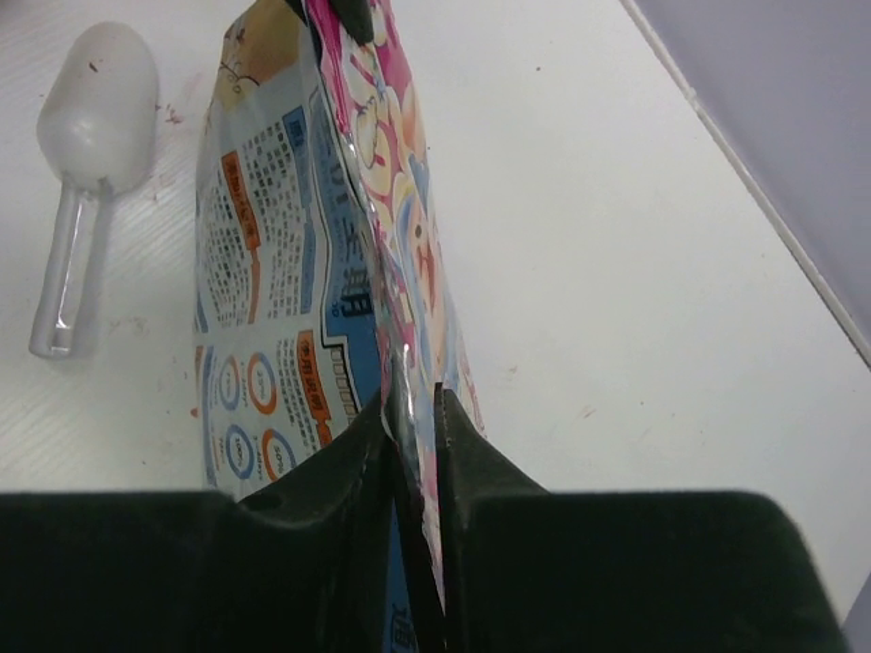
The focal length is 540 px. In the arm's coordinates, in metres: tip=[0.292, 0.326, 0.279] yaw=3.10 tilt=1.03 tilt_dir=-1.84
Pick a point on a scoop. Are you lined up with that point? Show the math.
Scoop: pixel (95, 128)
Spot straight below the gripper: (301, 395)
Error right in the image ≈ -0.135 m
Error up in the image ≈ 0.166 m
Image right, in the arm's axes = (cos(yaw), sin(yaw)) = (cos(3.10), sin(3.10)) = (-0.999, 0.042)
Image up, in the arm's axes = (-sin(yaw), cos(yaw)) = (-0.042, -0.999)
Move = error right × image right + error up × image up = -0.135 × (-0.999, 0.042) + 0.166 × (-0.042, -0.999) = (0.128, -0.172) m
New position = tip + move = (0.292, 0.326) + (0.128, -0.172) = (0.420, 0.154) m
Distance to move = √(0.128² + (-0.172)²) = 0.214 m
Lined up (within 0.02 m)? 0.214 ≥ 0.02, so no
